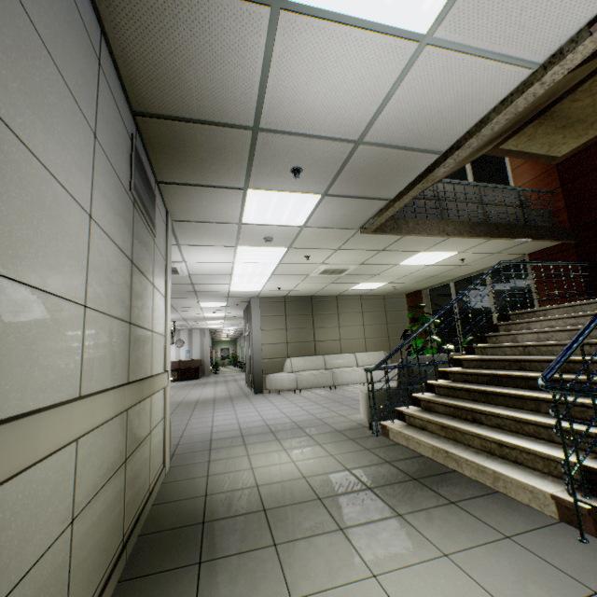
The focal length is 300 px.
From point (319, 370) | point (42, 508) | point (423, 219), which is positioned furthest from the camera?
point (319, 370)

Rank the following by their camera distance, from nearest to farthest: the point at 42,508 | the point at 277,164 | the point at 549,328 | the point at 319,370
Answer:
the point at 42,508, the point at 277,164, the point at 549,328, the point at 319,370

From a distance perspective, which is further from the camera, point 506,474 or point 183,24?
point 506,474

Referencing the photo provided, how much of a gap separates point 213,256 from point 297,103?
405 cm

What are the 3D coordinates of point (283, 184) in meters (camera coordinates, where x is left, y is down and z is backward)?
(0.18, -1.36, -3.56)

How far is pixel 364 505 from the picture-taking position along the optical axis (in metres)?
2.54

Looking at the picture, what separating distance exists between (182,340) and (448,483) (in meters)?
20.3

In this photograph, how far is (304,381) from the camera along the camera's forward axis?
9516mm

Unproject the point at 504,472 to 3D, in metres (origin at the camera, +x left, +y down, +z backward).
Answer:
(-1.78, 1.50, -2.58)

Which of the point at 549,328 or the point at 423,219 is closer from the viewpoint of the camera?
the point at 549,328

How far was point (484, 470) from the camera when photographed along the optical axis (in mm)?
2768

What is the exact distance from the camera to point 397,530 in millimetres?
2166

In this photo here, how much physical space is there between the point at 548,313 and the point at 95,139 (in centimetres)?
596

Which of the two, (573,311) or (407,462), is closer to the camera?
(407,462)

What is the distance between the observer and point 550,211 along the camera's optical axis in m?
6.80

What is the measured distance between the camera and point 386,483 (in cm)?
291

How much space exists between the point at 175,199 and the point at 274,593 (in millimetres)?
3822

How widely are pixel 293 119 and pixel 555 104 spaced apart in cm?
520

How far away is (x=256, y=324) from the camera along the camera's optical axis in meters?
10.3

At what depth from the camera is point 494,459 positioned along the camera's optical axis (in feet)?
9.43

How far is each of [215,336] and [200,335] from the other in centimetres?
910

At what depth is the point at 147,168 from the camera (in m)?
2.98

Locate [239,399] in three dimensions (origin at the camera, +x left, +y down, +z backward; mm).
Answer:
(1774, 3030, -8938)
